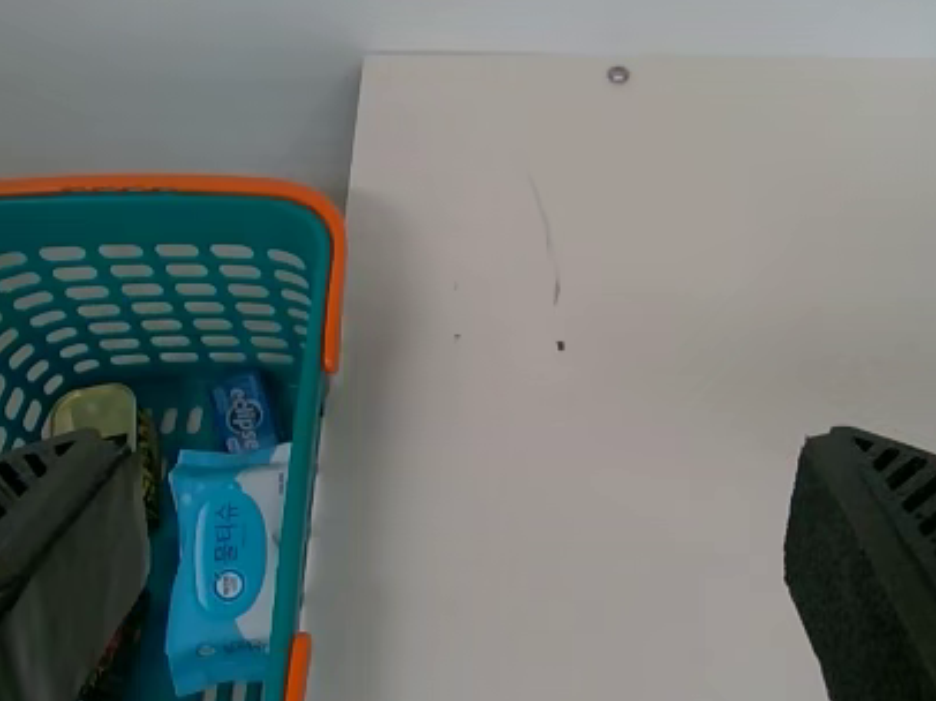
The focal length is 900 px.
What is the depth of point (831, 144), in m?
0.574
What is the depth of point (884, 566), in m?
0.090
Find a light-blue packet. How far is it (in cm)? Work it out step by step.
Location: (229, 494)
Endpoints: (224, 680), (230, 454)
Size in pixels = √((230 − 224)² + (680 − 454)²) = 226 px
Real size ≈ 13.9 cm
Distance from the camera = focal length × real size / size in pixels = 900 × 13.9 / 226 = 55.4 cm
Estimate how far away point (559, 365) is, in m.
0.500
